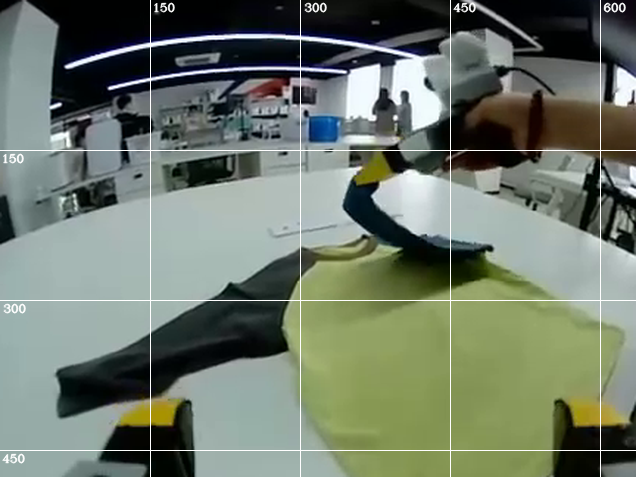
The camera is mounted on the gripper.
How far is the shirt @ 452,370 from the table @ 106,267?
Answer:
around 59 cm
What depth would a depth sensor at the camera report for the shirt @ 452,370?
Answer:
around 25 cm
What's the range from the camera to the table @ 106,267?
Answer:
around 49 cm
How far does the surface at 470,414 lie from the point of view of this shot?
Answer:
around 20 cm
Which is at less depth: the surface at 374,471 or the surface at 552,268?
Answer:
the surface at 374,471
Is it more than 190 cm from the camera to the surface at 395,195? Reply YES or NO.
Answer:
NO
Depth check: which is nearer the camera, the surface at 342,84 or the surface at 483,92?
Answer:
the surface at 483,92
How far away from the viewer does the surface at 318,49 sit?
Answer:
around 581 cm
